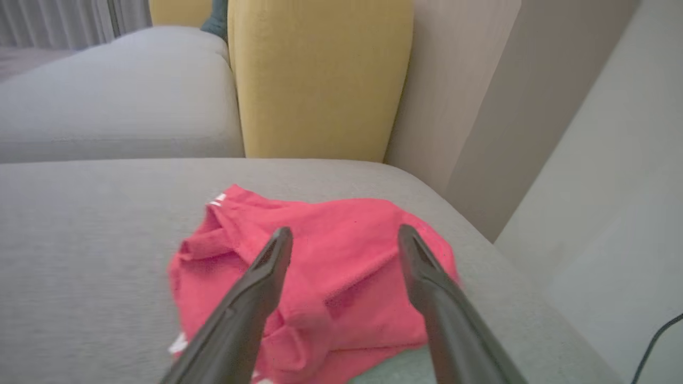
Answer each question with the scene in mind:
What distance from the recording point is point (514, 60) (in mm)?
380

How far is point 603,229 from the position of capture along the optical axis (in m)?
0.476

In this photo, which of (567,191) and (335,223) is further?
(567,191)

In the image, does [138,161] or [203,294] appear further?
[138,161]

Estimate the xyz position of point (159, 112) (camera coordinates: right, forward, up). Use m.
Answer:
(-0.375, 0.529, 0.206)

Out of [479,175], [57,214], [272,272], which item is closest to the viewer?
[272,272]

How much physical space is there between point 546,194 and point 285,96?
1.927ft

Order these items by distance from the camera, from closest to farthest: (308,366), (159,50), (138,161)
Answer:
(308,366) → (138,161) → (159,50)

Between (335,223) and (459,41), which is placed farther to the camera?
(459,41)

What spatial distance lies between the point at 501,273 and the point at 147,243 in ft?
1.153

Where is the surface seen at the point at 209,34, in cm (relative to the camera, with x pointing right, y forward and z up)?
(-94.4, 183.5, 128.1)

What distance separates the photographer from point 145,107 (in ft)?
1.741

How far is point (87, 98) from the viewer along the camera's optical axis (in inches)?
20.15

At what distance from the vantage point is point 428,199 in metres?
0.397

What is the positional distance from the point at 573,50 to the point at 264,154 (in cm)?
56.8

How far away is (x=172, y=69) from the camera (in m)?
0.835

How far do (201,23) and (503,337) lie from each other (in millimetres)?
2857

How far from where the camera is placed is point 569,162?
522 millimetres

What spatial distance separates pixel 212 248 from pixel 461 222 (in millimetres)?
312

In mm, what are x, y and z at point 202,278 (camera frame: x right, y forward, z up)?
(-91, 170, -43)

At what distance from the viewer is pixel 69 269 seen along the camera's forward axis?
0.185m

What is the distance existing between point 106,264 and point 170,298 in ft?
0.204

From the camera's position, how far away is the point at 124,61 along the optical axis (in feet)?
2.675
